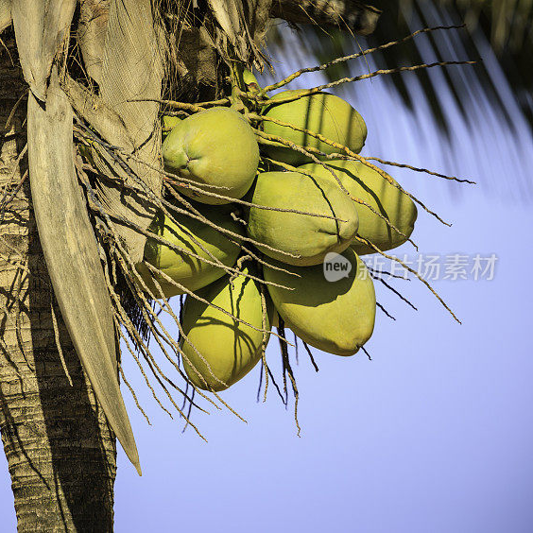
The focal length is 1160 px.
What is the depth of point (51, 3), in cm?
200.3
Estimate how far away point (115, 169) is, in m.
2.04
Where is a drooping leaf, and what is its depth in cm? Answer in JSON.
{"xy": [75, 254], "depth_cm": 191.2}
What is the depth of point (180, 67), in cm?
220.6
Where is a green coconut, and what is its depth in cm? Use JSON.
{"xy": [224, 332], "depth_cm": 218.0}
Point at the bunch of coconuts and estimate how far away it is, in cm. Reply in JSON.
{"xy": [271, 230], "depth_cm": 211.5}
